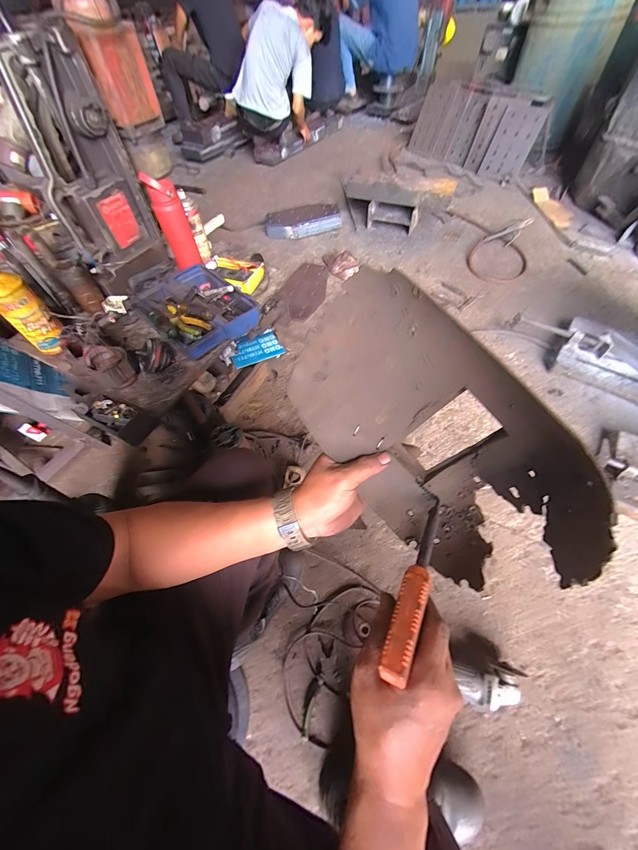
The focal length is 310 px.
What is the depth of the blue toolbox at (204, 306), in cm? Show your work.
Edges: (167, 272), (228, 342)
Real span ≈ 24.8 cm
Span in the image = √((228 - 167)² + (342 - 272)²) = 93 px
Depth = focal length × real span / span in the image = 310 × 24.8 / 93 = 82.7 cm
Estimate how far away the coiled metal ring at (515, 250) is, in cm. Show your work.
Edges: (466, 260), (527, 260)
Real span ≈ 30.5 cm
Span in the image = 527 - 466 = 61 px
Depth = focal length × real span / span in the image = 310 × 30.5 / 61 = 155.0 cm
